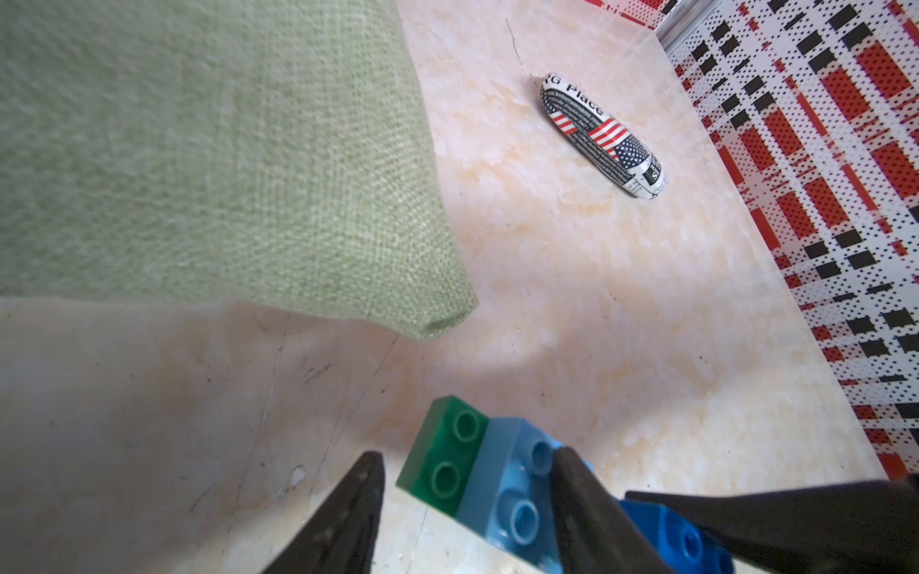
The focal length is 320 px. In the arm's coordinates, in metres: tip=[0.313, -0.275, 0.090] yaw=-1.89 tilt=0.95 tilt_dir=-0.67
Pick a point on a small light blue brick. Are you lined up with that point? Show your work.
Small light blue brick: pixel (505, 507)
Going straight down, the gripper lands at: (451, 463)
Error right in the picture ≈ 0.009 m
Error up in the picture ≈ -0.010 m
Picture right, in the arm's axes = (cos(yaw), sin(yaw)) = (cos(-1.89), sin(-1.89)) = (-0.314, -0.949)
Picture up, in the arm's axes = (-sin(yaw), cos(yaw)) = (0.949, -0.314)
Move = error right * picture right + error up * picture up = 0.009 * (-0.314, -0.949) + (-0.010) * (0.949, -0.314) = (-0.012, -0.005) m
New position = tip + move = (0.313, -0.275) + (-0.012, -0.005) = (0.301, -0.280) m
Distance to move = sqrt((-0.012)^2 + (-0.005)^2) = 0.013 m
Lined up (within 0.02 m)? 0.013 < 0.02, so yes
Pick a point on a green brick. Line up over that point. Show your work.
Green brick: pixel (432, 479)
Going straight down, the gripper lands at: (451, 463)
Error right in the picture ≈ -0.006 m
Error up in the picture ≈ -0.004 m
Picture right, in the arm's axes = (cos(yaw), sin(yaw)) = (cos(-1.89), sin(-1.89)) = (-0.314, -0.949)
Picture up, in the arm's axes = (-sin(yaw), cos(yaw)) = (0.949, -0.314)
Move = error right * picture right + error up * picture up = -0.006 * (-0.314, -0.949) + (-0.004) * (0.949, -0.314) = (-0.002, 0.007) m
New position = tip + move = (0.313, -0.275) + (-0.002, 0.007) = (0.311, -0.268) m
Distance to move = sqrt((-0.002)^2 + 0.007^2) = 0.007 m
Lined up before moving (within 0.02 m)? 0.007 < 0.02, so yes
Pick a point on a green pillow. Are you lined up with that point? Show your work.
Green pillow: pixel (218, 152)
Going straight down, the gripper lands at: (451, 463)
Error right in the picture ≈ -0.069 m
Error up in the picture ≈ 0.058 m
Picture right, in the arm's axes = (cos(yaw), sin(yaw)) = (cos(-1.89), sin(-1.89)) = (-0.314, -0.949)
Picture up, in the arm's axes = (-sin(yaw), cos(yaw)) = (0.949, -0.314)
Move = error right * picture right + error up * picture up = -0.069 * (-0.314, -0.949) + 0.058 * (0.949, -0.314) = (0.077, 0.047) m
New position = tip + move = (0.313, -0.275) + (0.077, 0.047) = (0.390, -0.228) m
Distance to move = sqrt(0.077^2 + 0.047^2) = 0.090 m
Lined up (within 0.02 m)? 0.090 >= 0.02, so no
